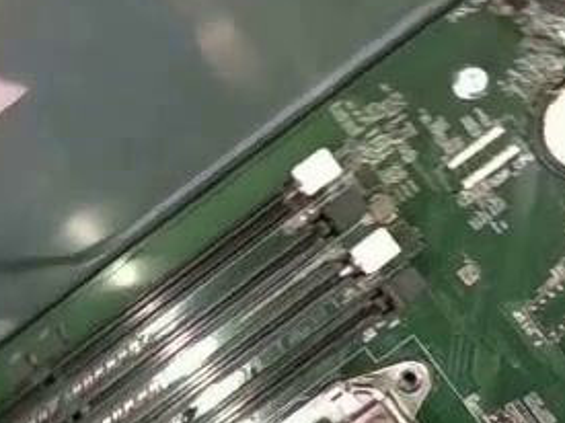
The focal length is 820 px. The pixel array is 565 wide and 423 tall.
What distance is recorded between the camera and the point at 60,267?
0.18 metres

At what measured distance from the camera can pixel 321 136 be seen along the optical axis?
0.19 meters

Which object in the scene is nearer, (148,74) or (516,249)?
(148,74)

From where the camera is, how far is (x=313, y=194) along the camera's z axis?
180 millimetres

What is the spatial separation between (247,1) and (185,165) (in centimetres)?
6.4

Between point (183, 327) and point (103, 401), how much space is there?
0.03m

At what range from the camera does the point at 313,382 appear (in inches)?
7.47

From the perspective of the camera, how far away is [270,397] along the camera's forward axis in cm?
19.1

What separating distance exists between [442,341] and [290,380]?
3.7 centimetres

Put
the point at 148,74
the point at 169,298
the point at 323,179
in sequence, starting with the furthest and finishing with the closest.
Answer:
the point at 169,298 → the point at 323,179 → the point at 148,74

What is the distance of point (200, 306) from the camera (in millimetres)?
193

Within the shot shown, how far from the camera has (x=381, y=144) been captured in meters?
0.19

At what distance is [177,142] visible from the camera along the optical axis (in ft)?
0.49

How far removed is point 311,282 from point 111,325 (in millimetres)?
48

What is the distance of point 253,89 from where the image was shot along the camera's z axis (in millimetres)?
152

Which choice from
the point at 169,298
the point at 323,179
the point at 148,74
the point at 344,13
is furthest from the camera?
the point at 169,298

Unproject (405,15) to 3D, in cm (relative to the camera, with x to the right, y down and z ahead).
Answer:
(2.7, -4.3, 17.8)

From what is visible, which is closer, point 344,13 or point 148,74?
point 148,74

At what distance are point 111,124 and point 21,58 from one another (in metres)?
0.03

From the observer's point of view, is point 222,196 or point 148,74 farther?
point 222,196

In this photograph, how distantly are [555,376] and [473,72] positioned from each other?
7.4 centimetres

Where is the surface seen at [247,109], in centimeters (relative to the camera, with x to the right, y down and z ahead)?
(-0.6, -2.0, 16.3)

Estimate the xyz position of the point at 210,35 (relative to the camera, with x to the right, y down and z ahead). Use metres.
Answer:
(-0.009, -0.024, 0.114)
